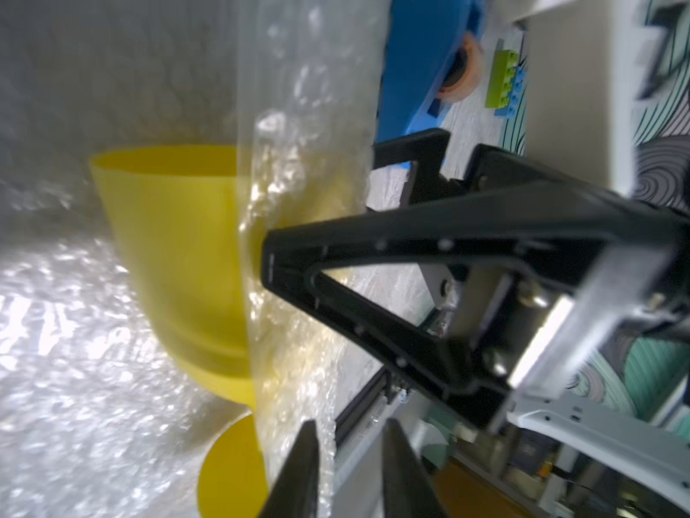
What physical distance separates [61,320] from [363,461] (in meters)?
0.44

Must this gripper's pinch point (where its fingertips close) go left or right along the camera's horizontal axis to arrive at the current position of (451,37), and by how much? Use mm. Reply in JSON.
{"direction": "right", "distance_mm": 64}

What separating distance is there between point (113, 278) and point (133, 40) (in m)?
0.09

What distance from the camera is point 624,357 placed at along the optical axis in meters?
0.56

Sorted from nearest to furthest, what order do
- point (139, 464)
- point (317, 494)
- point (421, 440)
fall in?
1. point (317, 494)
2. point (139, 464)
3. point (421, 440)

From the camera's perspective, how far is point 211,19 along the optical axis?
4.82 inches

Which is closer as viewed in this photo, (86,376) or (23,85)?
(23,85)

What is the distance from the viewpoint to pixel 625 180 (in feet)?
0.30

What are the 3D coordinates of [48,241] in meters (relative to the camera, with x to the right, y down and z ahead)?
(-0.104, -0.006, 0.104)

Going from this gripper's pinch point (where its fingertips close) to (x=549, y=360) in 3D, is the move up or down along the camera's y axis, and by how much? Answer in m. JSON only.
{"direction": "up", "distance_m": 0.028}

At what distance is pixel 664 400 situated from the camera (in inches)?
21.08

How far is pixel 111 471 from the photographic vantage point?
5.69 inches

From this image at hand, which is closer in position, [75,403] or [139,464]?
[75,403]

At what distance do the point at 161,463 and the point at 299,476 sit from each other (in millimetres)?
149

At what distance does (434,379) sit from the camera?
0.284 ft

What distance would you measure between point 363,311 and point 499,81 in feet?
1.38

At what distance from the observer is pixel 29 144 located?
0.307ft

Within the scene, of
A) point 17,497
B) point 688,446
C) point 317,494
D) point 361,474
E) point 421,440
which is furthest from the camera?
point 421,440

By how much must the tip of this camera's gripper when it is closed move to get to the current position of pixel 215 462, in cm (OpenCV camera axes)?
(-7.6, 5.7, 7.1)

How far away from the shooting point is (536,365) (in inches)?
2.88

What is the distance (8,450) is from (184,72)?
0.504 ft

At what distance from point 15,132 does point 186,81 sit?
57 millimetres

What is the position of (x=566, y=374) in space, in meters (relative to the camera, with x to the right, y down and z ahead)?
(0.060, 0.029, 0.077)

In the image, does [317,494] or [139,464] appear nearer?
[317,494]

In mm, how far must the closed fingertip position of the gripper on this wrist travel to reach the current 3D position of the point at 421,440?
721

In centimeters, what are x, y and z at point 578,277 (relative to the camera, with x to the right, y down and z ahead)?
(5.0, 0.4, 6.1)

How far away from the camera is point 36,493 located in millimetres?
122
